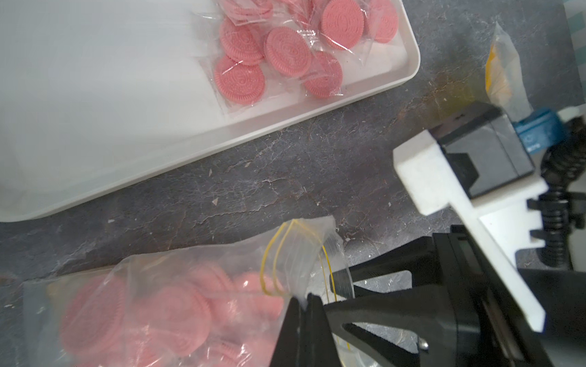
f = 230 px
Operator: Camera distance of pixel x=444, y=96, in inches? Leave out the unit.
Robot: 11.6
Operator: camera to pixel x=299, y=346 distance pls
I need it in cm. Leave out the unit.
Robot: 6.9
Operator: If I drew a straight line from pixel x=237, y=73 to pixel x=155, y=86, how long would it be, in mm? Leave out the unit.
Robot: 68
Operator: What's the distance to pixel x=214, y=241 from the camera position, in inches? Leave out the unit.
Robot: 8.0
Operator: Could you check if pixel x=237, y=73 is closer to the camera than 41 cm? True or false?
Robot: true
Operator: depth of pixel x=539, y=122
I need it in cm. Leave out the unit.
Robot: 8.6
